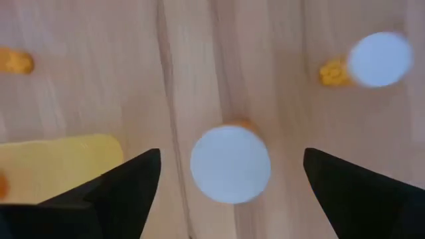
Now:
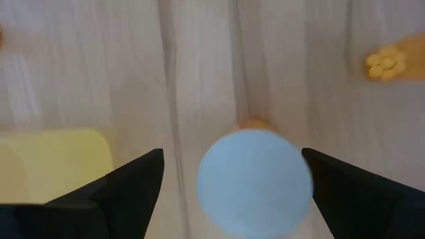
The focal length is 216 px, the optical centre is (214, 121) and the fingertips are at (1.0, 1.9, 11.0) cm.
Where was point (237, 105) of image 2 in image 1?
[222, 109]
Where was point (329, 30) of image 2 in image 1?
[290, 46]
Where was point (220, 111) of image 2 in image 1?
[209, 114]
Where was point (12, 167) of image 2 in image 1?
[40, 169]
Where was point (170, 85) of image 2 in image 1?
[169, 95]
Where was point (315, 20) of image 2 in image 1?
[278, 39]
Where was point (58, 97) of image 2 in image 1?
[78, 109]
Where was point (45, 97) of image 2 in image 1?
[68, 109]
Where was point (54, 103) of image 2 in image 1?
[75, 114]
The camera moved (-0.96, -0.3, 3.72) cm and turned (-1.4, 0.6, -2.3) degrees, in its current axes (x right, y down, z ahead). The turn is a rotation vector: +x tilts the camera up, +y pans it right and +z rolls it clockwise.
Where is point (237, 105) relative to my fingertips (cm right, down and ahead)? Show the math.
In image 1: (222, 109)
Lens distortion: small
Corrected for the turn = (222, 109) rotated by (1.4, -0.6, 2.3) degrees = (220, 104)
Shift in x = 220 - 237 = -17 px
Pixels from centre = 220 - 214 = 6 px
Depth = (focal length · move right - pixels from centre · move ahead) / shift = (216 · (-0.96) - 6 · 3.72) / (-17) = (-207.36 - 22.32) / (-17) = -229.68 / (-17) = 13.5 cm
Right of the camera = (x - centre x) · depth / focal length = (237 - 214) · 13.5 / 216 = 1.4 cm
Down from the camera = (y - centre y) · depth / focal length = (105 - 121) · 13.5 / 216 = -1.0 cm
Offset = (right, down, depth) - fingertips = (1.4, -1.0, 13.5) - (1.0, 1.9, 11.0) = (0.4, -2.9, 2.5) cm
Between the fingers? no
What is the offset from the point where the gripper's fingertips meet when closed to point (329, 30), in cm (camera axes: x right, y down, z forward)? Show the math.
In image 1: (290, 46)
Lens distortion: small
Corrected for the turn = (290, 46) rotated by (1.4, -0.6, 2.3) degrees = (291, 43)
Shift in x = 291 - 329 = -38 px
Pixels from centre = 291 - 214 = 77 px
Depth = (focal length · move right - pixels from centre · move ahead) / shift = (216 · (-0.96) - 77 · 3.72) / (-38) = (-207.36 - 286.44) / (-38) = -493.8 / (-38) = 13.0 cm
Right of the camera ≈ 7.1 cm
Down from the camera ≈ -5.5 cm
Offset = (right, down, depth) - fingertips = (7.1, -5.5, 13.0) - (1.0, 1.9, 11.0) = (6.1, -7.4, 2.0) cm
Between the fingers? no
